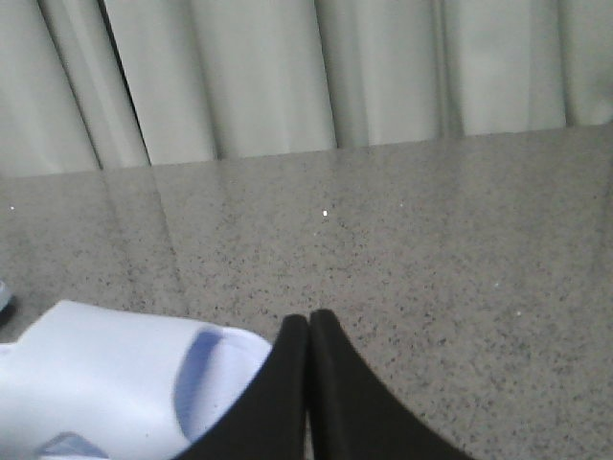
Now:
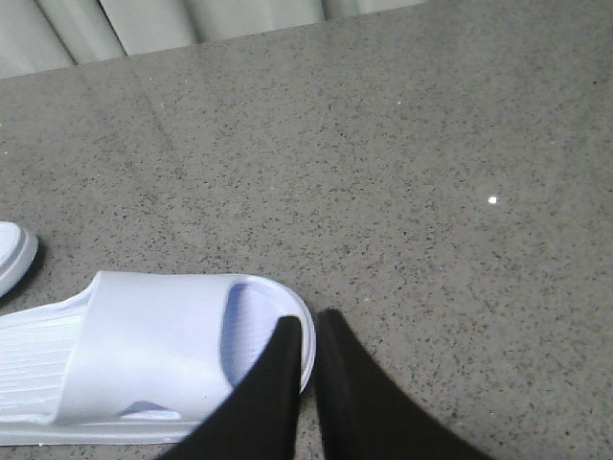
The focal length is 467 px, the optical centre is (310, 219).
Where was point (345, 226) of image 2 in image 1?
[337, 300]
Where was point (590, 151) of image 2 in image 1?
[596, 249]
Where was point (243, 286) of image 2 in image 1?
[217, 338]
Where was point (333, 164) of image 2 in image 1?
[332, 248]
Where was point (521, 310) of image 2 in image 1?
[532, 388]
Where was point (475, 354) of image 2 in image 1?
[479, 432]
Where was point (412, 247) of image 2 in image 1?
[409, 322]
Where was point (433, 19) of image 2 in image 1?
[436, 150]
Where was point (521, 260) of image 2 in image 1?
[529, 339]
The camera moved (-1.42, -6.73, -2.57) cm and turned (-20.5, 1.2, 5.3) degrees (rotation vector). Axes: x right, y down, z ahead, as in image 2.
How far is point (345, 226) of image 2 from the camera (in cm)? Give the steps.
In image 1: (337, 300)
Lens distortion: small
Corrected for the turn = (337, 300) rotated by (20.5, -1.2, -5.3) degrees = (327, 129)
Parallax in y = 129 - 226 = -97 px
Pixels from centre = 129 - 219 = -90 px
Depth = (focal length * move down - pixels from centre * move ahead) / parallax = (467 * (-6.73) - (-90) * (-2.57)) / (-97) = (-3142.91 - 231.3) / (-97) = -3374.21 / (-97) = 34.8 cm
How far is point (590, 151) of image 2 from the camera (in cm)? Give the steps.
In image 1: (596, 249)
Lens distortion: small
Corrected for the turn = (596, 249) rotated by (20.5, -1.2, -5.3) degrees = (591, 51)
Parallax in y = 51 - 151 = -100 px
Pixels from centre = 51 - 219 = -168 px
Depth = (focal length * move down - pixels from centre * move ahead) / parallax = (467 * (-6.73) - (-168) * (-2.57)) / (-100) = (-3142.91 - 431.76) / (-100) = -3574.67 / (-100) = 35.7 cm
